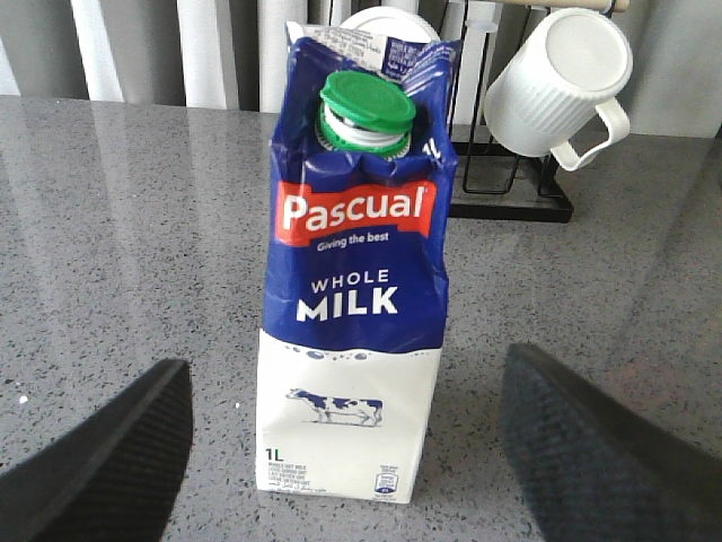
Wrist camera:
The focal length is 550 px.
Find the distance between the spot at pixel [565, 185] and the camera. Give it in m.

0.555 metres

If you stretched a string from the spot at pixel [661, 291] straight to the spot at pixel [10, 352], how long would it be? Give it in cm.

44.3 centimetres

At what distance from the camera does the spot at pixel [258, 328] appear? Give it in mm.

356 millimetres

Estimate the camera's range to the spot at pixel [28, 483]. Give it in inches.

2.6 inches

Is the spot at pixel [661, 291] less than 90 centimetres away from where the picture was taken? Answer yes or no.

yes

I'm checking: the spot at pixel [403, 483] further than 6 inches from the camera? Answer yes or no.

yes

